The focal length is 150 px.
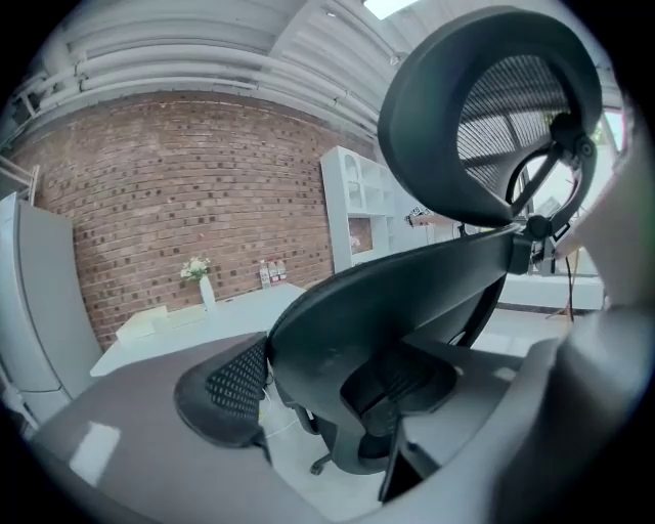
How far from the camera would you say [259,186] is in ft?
3.760

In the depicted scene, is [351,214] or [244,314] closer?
[244,314]

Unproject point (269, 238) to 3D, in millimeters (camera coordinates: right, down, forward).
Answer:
(-462, -177, 1232)

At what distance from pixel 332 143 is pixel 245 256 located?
1.640 meters

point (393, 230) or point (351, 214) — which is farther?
point (393, 230)

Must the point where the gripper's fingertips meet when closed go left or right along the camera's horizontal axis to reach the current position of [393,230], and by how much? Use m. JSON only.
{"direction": "right", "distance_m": 0.914}

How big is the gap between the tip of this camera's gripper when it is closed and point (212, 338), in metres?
0.722

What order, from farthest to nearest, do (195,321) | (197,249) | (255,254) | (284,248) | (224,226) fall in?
(284,248)
(255,254)
(224,226)
(197,249)
(195,321)

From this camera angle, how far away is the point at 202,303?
2.981 ft

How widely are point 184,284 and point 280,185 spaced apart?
42.97 inches

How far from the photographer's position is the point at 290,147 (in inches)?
50.72

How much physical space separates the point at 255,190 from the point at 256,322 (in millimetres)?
1005

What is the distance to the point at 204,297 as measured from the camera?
33.28 inches

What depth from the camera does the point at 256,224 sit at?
1.157 metres

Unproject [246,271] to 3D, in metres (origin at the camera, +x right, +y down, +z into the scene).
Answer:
(-0.615, 0.089, 1.121)

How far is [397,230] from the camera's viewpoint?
2141mm

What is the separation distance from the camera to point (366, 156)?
2.074m

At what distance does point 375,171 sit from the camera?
1717 millimetres

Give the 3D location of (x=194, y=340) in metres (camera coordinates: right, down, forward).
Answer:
(-0.576, 0.355, 0.516)

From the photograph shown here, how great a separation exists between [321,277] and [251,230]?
0.828 metres

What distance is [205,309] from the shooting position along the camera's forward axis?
822 mm

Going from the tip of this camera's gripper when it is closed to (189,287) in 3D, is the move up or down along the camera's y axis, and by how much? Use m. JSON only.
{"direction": "down", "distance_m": 0.133}

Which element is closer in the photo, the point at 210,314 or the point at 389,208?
the point at 210,314

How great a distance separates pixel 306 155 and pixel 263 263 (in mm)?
1179

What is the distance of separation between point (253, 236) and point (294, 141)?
3.454 feet

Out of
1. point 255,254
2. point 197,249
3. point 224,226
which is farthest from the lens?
point 255,254

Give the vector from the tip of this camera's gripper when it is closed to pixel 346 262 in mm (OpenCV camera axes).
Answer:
(196, -31, 1374)
